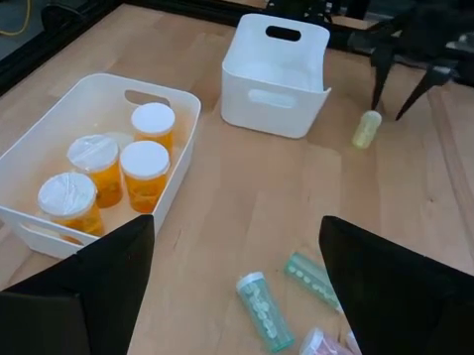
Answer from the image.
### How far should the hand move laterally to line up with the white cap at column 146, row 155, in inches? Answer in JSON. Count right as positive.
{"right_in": -2.7}

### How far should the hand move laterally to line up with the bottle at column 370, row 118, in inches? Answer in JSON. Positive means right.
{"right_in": 8.2}

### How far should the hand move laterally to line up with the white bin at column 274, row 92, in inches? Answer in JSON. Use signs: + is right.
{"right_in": 2.8}

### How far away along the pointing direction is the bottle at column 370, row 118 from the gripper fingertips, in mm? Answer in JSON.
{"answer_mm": 336}

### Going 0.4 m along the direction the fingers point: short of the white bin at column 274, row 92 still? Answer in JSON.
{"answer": false}

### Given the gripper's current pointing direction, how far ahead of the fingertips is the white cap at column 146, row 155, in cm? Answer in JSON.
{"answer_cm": 19.3}

